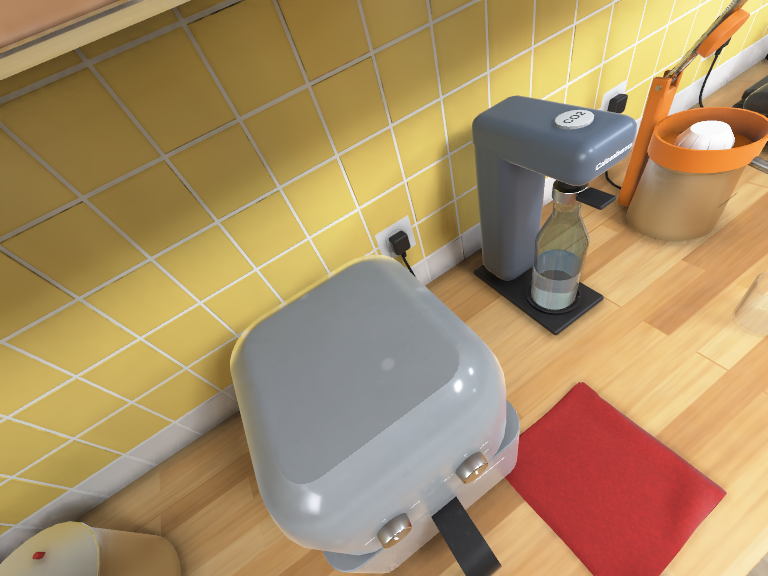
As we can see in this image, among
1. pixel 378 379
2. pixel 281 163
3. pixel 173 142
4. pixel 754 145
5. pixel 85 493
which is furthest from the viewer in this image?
pixel 85 493

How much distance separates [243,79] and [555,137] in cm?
38.8

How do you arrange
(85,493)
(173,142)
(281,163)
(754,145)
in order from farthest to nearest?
(85,493) → (754,145) → (281,163) → (173,142)

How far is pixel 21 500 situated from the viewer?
552 mm

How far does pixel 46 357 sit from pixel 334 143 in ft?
1.660

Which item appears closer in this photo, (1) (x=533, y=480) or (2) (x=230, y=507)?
(1) (x=533, y=480)

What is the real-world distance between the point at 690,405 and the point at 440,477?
0.448 m

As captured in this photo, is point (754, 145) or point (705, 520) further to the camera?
point (754, 145)

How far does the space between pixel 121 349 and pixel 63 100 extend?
34.1 cm

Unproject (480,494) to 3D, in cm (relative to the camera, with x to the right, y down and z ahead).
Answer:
(13.3, 28.5, 44.5)

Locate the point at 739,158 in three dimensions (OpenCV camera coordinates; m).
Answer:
(0.586, -0.213, 0.531)

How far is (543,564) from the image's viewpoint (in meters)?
0.416

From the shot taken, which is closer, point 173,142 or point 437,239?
point 173,142

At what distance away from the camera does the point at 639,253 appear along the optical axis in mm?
675

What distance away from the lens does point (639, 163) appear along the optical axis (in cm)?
68.3

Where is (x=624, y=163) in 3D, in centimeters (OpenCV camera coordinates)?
(64.8, -33.5, 86.7)

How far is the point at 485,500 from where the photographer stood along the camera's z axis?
0.476 metres

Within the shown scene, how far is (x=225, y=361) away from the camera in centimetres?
60.7

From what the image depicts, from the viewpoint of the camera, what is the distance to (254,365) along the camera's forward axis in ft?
1.180

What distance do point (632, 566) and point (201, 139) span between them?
2.440 ft

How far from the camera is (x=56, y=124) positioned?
331 millimetres

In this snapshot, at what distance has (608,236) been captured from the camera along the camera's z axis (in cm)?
72.5

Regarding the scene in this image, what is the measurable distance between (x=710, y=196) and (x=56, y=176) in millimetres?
987
